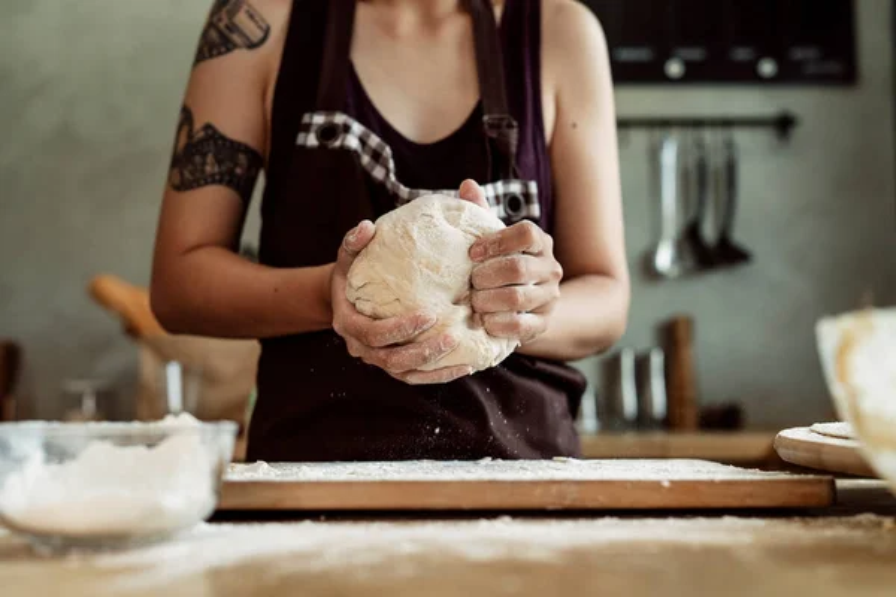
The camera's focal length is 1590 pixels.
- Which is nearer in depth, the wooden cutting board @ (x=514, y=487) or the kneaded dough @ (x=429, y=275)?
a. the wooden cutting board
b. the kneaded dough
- a. the wooden cutting board
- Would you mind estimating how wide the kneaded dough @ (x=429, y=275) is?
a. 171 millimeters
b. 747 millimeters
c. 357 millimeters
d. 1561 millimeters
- a. 171 millimeters
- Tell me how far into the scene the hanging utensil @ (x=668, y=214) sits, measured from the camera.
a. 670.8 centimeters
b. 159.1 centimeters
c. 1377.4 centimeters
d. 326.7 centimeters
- d. 326.7 centimeters
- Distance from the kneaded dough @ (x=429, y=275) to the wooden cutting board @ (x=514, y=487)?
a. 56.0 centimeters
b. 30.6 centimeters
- b. 30.6 centimeters
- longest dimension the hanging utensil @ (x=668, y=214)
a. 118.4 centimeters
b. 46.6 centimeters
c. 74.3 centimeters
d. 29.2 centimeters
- d. 29.2 centimeters
